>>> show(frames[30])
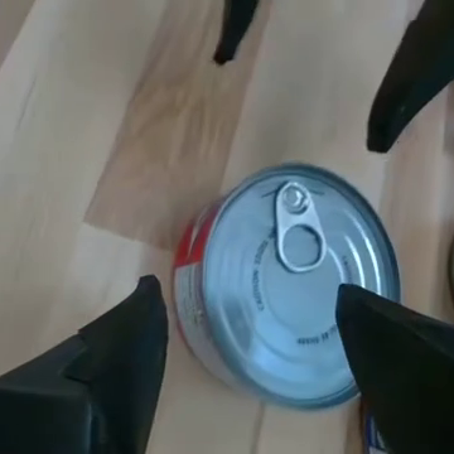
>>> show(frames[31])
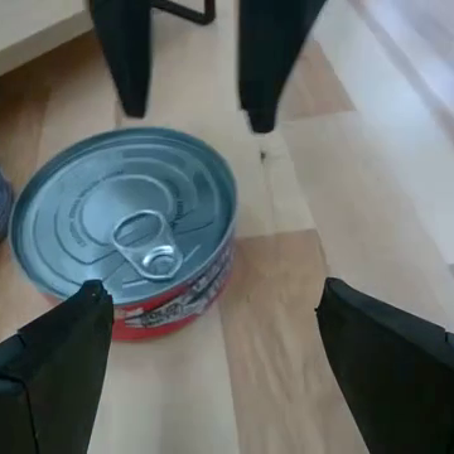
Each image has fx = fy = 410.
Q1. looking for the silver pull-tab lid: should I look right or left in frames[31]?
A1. left

